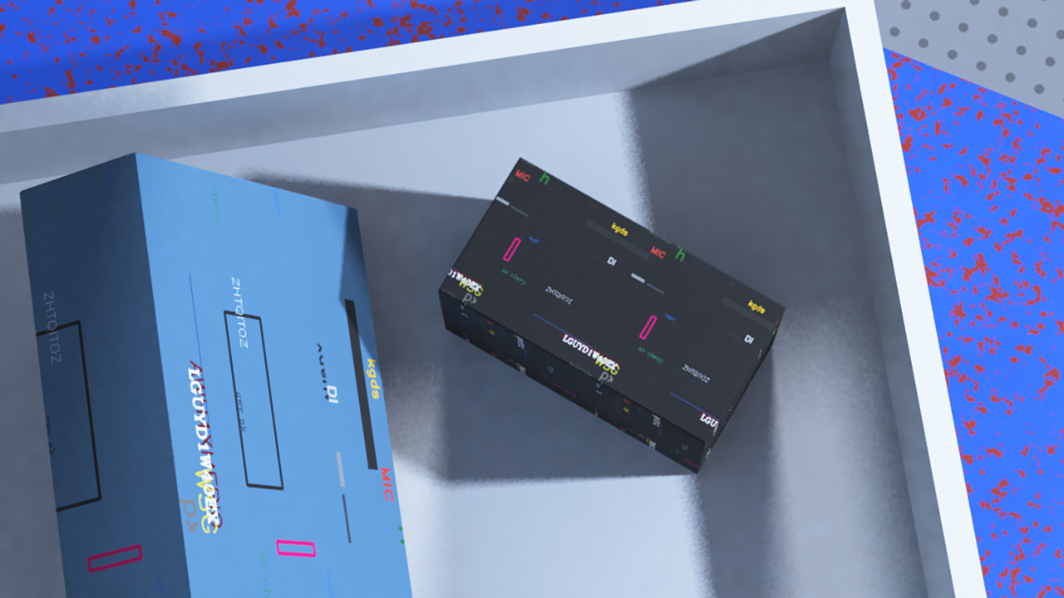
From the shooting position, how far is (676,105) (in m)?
1.202

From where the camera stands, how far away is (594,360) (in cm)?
110.2

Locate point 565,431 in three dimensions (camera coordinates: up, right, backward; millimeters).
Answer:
(-56, 14, -1171)

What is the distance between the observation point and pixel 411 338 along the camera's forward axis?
3.875 ft

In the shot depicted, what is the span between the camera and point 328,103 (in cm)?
115.7

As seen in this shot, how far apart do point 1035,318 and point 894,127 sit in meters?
0.118

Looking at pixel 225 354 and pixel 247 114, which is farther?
pixel 247 114

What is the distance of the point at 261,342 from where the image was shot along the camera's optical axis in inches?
42.51

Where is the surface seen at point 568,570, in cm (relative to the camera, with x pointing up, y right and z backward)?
(-11.3, 1.5, -115.8)

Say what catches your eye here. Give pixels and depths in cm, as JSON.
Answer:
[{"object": "box", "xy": [608, 315], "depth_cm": 110.6}]

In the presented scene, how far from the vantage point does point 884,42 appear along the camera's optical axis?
79.68 inches

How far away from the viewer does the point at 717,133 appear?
47.22 inches

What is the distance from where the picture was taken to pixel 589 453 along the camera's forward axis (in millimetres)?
1169

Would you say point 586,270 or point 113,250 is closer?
point 113,250

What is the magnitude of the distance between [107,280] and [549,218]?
7.22 inches

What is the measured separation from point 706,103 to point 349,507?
0.797ft

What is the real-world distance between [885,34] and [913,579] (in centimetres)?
92.8
